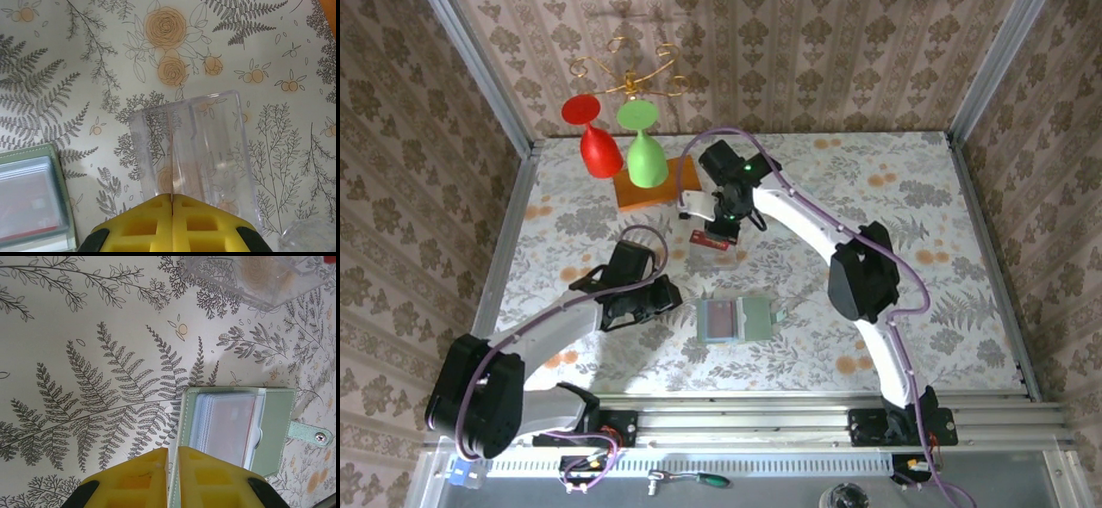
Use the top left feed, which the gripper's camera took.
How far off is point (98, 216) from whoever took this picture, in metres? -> about 0.197 m
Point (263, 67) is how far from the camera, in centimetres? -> about 19.7 cm
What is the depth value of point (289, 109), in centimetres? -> about 19.9 cm
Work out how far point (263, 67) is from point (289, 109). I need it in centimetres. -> about 4.8 cm
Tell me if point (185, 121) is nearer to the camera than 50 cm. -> yes
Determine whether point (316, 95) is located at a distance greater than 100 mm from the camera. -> yes
